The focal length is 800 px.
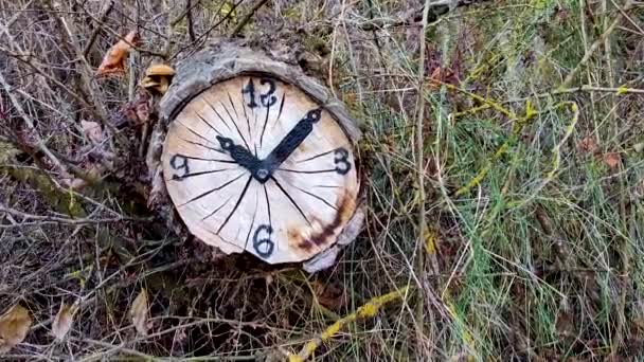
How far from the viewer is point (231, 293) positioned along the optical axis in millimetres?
2098

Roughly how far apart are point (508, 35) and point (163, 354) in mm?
1349

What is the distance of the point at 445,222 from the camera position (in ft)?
7.00

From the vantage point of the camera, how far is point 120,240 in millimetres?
2180

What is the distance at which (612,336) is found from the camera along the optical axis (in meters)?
2.20

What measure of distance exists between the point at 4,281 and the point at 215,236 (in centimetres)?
81

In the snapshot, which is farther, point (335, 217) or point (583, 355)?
point (583, 355)

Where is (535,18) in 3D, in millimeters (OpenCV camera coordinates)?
(616, -469, 2307)

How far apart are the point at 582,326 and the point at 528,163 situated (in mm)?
475

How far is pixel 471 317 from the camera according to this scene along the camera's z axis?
2.01m

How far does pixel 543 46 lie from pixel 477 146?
441 millimetres

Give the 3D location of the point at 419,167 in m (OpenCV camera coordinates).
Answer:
(0.24, -0.03, 1.93)

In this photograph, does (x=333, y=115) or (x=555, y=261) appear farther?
(x=555, y=261)

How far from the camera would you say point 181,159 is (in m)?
1.80

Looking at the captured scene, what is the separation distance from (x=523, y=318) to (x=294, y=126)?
0.84m

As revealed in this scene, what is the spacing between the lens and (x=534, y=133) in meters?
2.18

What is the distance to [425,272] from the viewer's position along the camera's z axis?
1.99m

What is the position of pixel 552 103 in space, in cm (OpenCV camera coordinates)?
(62, -21, 214)

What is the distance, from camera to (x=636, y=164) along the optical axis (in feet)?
7.27

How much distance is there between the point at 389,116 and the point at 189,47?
22.1 inches

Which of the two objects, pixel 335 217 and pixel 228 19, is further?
pixel 228 19
